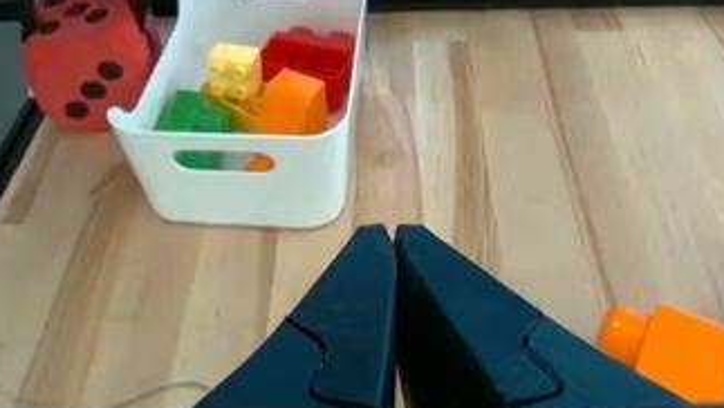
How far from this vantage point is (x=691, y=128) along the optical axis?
49.8 centimetres

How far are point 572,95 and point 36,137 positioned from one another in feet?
1.263

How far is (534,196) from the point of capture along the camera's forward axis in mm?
459

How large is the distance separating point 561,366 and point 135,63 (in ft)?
1.446

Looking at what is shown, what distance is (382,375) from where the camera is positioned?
2.59 inches

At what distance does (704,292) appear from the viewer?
0.408m

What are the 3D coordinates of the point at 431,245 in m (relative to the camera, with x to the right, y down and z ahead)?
(0.009, 0.005, 0.098)

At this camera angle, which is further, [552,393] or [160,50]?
[160,50]

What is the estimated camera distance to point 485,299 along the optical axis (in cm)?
8.1

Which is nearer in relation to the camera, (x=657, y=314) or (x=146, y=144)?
(x=657, y=314)

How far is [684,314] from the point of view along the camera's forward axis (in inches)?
14.18

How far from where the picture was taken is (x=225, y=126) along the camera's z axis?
0.473 m

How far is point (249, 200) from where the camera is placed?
0.422 meters

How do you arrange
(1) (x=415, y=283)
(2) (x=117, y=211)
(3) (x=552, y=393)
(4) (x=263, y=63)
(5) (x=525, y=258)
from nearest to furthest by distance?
1. (3) (x=552, y=393)
2. (1) (x=415, y=283)
3. (5) (x=525, y=258)
4. (2) (x=117, y=211)
5. (4) (x=263, y=63)

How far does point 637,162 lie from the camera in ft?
1.567

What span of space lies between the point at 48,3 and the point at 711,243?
45.2 centimetres

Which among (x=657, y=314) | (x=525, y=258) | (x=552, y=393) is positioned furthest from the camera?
(x=525, y=258)

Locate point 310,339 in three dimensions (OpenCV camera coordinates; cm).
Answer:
(-0.5, 1.3, 7.2)

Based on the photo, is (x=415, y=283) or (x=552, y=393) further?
(x=415, y=283)

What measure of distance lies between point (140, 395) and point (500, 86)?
32.7cm

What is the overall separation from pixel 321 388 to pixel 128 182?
438mm

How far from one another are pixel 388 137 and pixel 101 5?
21.4cm

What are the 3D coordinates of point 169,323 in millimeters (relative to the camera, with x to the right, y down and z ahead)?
(-105, 65, 400)
